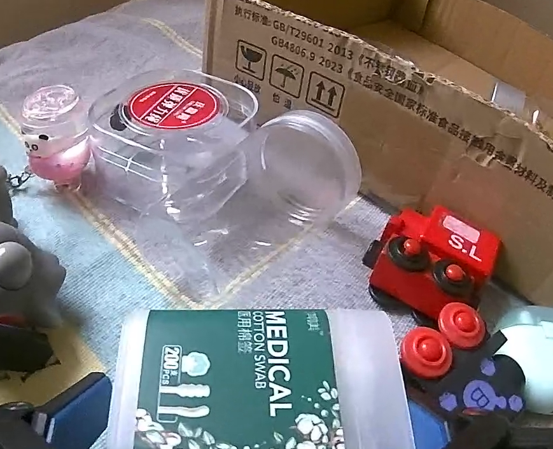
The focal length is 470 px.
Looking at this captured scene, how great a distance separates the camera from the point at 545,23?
0.750m

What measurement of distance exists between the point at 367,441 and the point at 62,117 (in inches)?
7.08

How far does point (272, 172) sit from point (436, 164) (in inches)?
3.05

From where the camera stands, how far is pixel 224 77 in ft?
0.881

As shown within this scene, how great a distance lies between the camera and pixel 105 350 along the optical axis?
0.168m

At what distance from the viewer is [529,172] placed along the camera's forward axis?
7.15 inches

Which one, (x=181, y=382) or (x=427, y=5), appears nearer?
(x=181, y=382)

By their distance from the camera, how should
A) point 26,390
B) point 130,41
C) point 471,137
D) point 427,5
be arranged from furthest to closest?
point 427,5 → point 130,41 → point 471,137 → point 26,390

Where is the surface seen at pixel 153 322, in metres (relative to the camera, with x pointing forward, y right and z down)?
(0.134, -0.036, 0.029)

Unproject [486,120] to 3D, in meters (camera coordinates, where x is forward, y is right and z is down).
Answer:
(0.184, 0.089, -0.045)

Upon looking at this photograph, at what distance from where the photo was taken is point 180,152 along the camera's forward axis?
20.0 centimetres

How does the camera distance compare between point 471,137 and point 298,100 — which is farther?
point 298,100

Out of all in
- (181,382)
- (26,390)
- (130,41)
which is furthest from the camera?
(130,41)

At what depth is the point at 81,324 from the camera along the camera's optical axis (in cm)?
17.4

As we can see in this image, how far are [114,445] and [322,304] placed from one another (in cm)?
11.2

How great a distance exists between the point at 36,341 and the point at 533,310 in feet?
0.675

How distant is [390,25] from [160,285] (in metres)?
0.351

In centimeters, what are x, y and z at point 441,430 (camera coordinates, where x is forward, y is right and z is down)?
(9.7, 3.9, 4.6)

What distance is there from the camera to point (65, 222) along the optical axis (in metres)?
0.210

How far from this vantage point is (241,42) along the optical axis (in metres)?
0.245

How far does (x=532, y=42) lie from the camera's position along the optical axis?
0.351m

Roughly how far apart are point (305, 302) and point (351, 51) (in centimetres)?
11.6

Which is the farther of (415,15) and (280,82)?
(415,15)
